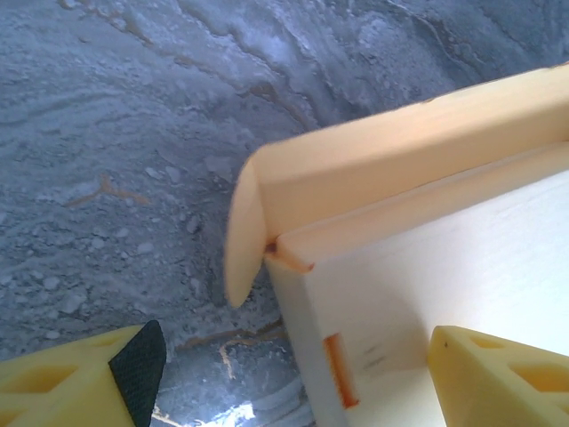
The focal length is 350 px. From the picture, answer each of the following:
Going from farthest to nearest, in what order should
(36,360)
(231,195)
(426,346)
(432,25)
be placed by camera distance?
(432,25), (231,195), (426,346), (36,360)

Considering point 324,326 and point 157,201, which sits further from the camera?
point 157,201

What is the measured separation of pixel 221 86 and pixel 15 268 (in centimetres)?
8.0

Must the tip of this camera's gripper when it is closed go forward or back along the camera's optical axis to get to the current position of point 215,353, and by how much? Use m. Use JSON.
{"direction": "forward", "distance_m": 0.019}

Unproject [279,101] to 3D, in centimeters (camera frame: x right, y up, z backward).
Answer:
(-0.3, 4.2, -13.0)

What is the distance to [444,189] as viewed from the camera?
0.375 ft

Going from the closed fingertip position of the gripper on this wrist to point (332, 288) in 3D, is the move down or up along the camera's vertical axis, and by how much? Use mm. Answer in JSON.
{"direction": "up", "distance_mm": 17}

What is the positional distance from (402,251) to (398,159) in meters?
0.042

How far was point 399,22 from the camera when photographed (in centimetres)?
16.9

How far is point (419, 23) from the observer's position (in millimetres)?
176

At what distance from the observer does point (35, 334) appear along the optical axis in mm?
88

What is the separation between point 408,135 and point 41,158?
10.9 centimetres

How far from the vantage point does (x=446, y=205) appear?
0.099m

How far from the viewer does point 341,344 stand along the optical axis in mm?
87

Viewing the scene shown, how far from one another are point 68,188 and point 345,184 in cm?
8.2

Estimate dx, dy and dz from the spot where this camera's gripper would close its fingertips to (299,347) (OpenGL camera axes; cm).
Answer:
(0.2, -0.9, -2.3)

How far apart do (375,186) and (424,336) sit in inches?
1.97

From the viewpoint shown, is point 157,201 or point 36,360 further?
point 157,201

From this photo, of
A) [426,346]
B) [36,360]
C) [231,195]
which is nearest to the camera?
[36,360]

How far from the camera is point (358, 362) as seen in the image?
89mm

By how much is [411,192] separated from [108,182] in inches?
3.78

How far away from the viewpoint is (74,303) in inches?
3.66

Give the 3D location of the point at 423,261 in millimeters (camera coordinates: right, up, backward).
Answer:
(35, -13, -92)

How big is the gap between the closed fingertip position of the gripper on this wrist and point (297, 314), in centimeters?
1.0

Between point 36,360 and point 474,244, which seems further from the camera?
point 474,244

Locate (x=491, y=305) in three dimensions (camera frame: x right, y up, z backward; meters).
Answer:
(0.060, -0.027, -0.102)

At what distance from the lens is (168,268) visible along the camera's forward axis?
106 millimetres
